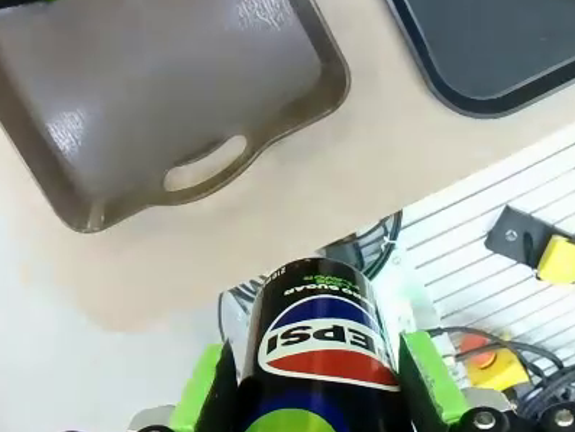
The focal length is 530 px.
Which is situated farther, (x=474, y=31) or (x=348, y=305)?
(x=474, y=31)

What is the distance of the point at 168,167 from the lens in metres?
0.443

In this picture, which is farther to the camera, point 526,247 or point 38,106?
point 526,247

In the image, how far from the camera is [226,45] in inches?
15.60

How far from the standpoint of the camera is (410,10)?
376mm

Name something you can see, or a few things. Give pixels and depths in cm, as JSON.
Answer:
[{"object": "Pepsi can", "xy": [316, 374], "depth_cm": 12.2}]

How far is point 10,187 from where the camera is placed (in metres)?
0.467

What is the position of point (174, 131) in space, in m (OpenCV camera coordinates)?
(-0.095, -0.070, 0.429)

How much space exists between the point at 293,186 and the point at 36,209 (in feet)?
0.826

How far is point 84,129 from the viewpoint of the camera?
1.420ft

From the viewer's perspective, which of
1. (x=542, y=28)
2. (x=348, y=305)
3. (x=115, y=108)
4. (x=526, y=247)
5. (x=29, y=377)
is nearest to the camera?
(x=348, y=305)

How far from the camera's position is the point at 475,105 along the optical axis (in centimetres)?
40.2

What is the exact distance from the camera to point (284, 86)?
0.408 m

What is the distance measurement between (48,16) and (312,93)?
234mm

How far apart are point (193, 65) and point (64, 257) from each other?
0.784 ft

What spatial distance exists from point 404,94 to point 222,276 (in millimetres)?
235

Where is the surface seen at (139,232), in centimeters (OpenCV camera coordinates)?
(-13.8, 1.6, 47.8)

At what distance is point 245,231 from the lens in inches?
18.47
